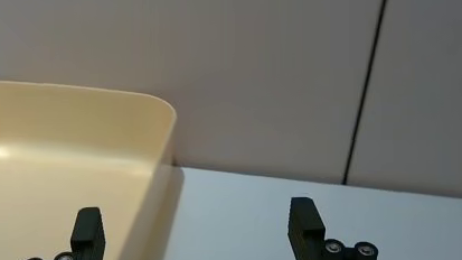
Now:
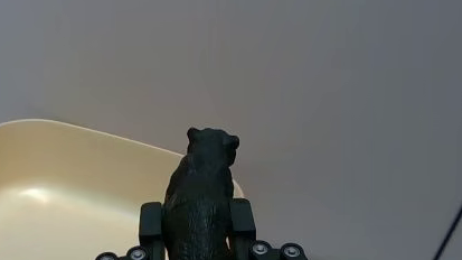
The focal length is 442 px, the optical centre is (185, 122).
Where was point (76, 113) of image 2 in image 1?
[21, 71]
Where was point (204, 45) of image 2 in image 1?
out of view
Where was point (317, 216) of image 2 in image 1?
[247, 126]
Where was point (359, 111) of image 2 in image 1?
[261, 21]
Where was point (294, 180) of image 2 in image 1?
[221, 96]
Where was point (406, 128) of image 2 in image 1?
[302, 29]
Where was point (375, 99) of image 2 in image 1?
[271, 7]
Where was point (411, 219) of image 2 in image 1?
[324, 112]
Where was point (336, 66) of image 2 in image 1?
out of view
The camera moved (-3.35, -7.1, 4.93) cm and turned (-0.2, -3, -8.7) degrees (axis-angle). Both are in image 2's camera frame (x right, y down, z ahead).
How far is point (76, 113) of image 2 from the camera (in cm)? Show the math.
In image 1: (21, 71)
Lens distortion: small
Corrected for the turn = (21, 71) rotated by (0.2, 3, 8.7) degrees = (56, 48)
Parallax in y = 48 - 113 = -65 px
Pixels from centre = 48 - 122 = -74 px
Depth = (focal length * move down - pixels from centre * move ahead) / parallax = (442 * (-7.1) - (-74) * 4.93) / (-65) = (-3138.2 - (-364.82)) / (-65) = -2773.38 / (-65) = 42.7 cm
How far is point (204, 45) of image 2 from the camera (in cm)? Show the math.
In image 1: out of view, so can't triangulate
Estimated depth: about 35.2 cm
